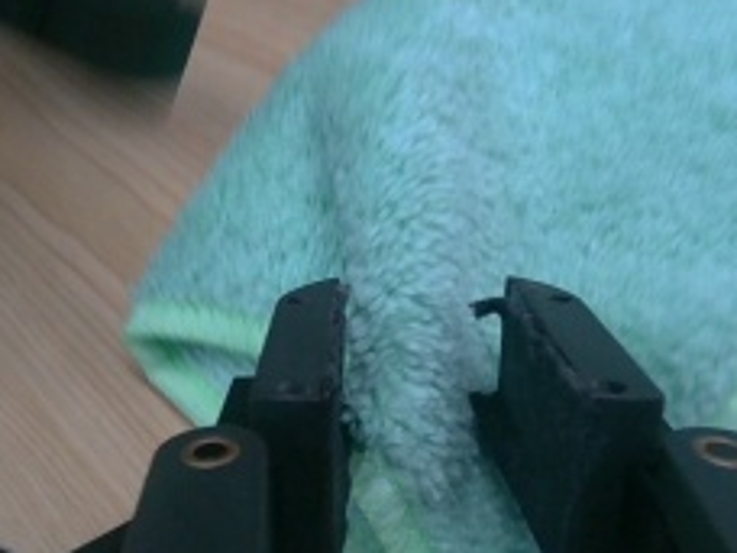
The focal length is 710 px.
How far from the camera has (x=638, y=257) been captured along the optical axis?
10.8 cm

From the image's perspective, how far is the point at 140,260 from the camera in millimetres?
157

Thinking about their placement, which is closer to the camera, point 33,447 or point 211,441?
point 211,441

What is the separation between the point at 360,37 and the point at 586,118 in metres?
0.053

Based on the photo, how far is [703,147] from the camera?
5.37 inches

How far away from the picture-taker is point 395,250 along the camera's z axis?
0.342ft

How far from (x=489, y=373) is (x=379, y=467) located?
0.022 metres

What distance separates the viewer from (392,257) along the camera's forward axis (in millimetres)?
104

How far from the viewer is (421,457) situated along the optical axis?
0.088 meters

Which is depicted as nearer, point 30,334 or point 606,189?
point 606,189

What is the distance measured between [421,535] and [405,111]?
0.075 m

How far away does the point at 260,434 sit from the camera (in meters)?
0.069

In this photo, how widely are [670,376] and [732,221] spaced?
0.047 meters

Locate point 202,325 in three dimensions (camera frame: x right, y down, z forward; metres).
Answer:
(-0.028, 0.008, 0.117)

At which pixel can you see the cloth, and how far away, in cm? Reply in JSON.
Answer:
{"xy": [654, 137], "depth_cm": 13.5}

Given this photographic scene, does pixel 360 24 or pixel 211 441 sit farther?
pixel 360 24

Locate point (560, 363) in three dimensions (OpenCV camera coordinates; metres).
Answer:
(0.021, 0.009, 0.076)

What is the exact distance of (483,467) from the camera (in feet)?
0.297
